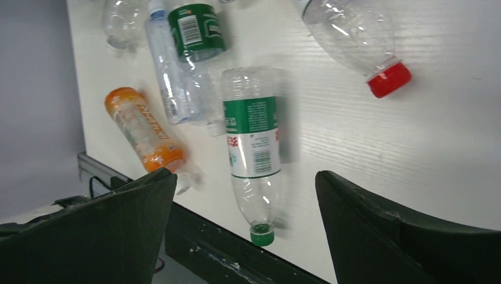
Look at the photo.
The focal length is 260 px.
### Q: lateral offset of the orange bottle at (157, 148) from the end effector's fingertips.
Looks like 14.5 centimetres to the left.

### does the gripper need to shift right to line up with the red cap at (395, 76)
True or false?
True

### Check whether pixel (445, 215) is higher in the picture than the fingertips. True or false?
False.

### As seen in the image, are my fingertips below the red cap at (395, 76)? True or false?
True.

